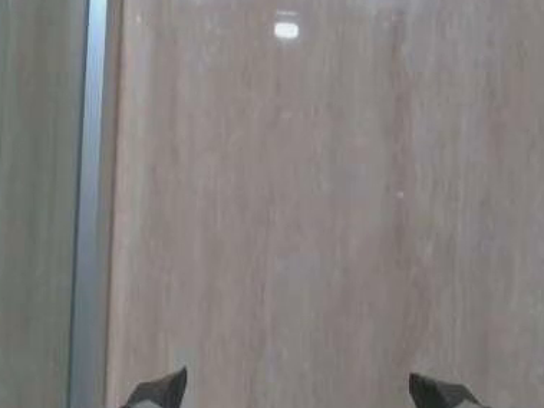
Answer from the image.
Query: Measure the surface at <266, 168> to the surface at <195, 53>, straight line. Use a full sentence.
Result: Taking depth into account, the surface at <266, 168> and the surface at <195, 53> are 15.2 cm apart.
Query: i need the depth for the surface at <30, 381>
Use a full sentence.
Result: By my estimate, the surface at <30, 381> is 54.2 cm from the camera.
Query: the depth at the surface at <444, 290>? Use a full sentence.
Result: In this image, the depth of the surface at <444, 290> is roughly 57.2 cm.
Query: Compute the depth of the surface at <526, 227> in camera coordinates. Use a full sentence.
Result: Measured from the camera, the surface at <526, 227> is 57.7 cm away.
Query: Give me the depth of the surface at <375, 249>. Use a full sentence.
Result: The camera sees the surface at <375, 249> at a depth of 58.4 cm.
Query: How far off is the surface at <346, 289> from whoever took this picture? Use a full sentence.
Result: The surface at <346, 289> is at a depth of 57.9 cm.
Query: Camera-to-surface at <266, 168> range? Use a full sentence.
Result: The camera is separated from the surface at <266, 168> by 60.7 cm.
Query: How much distance separates the camera from the surface at <195, 53>? Use a full sentence.
Result: Seen from the camera, the surface at <195, 53> lies at a depth of 63.3 cm.
